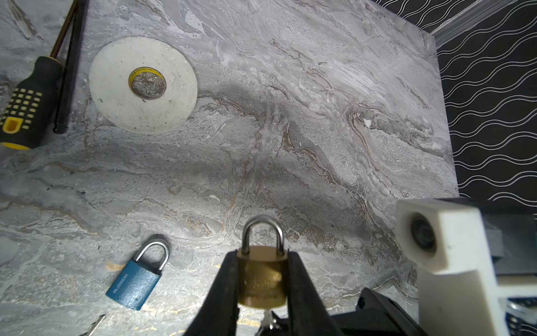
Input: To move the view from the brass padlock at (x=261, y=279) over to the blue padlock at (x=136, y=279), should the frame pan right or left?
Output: left
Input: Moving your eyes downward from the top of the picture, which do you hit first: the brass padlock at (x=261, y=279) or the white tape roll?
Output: the white tape roll
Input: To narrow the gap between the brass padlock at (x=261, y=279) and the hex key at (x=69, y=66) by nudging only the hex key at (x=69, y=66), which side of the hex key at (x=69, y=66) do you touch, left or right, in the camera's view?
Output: left
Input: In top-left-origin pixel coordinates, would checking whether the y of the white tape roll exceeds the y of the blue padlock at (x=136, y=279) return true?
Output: no
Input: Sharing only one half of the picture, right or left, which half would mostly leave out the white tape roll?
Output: right
